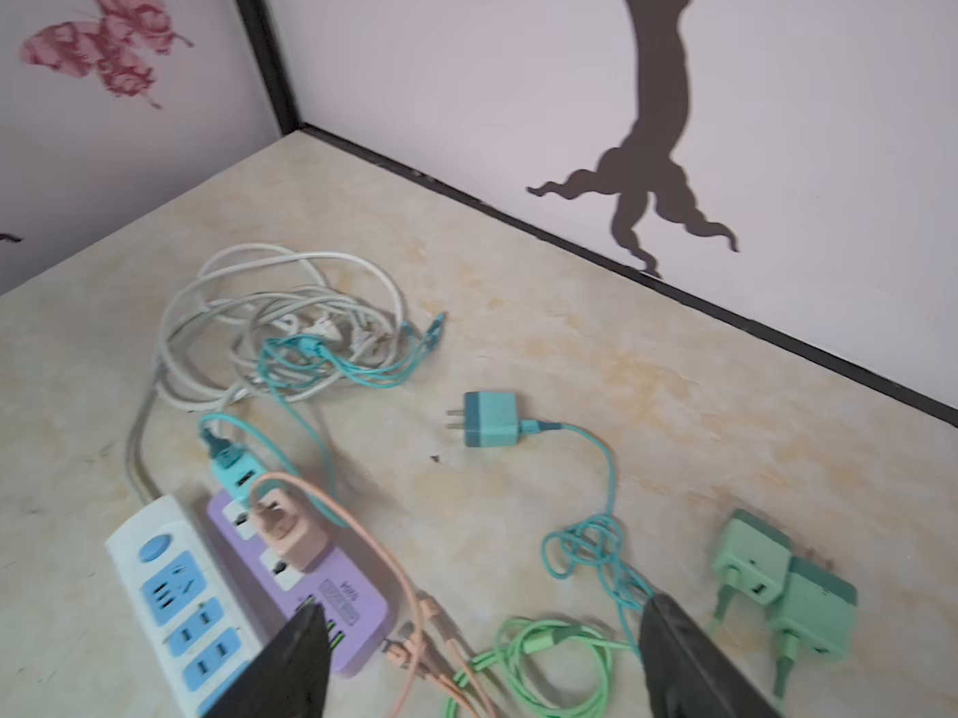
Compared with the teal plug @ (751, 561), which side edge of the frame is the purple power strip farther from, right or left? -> Right.
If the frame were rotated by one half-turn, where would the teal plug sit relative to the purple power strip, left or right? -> Left.
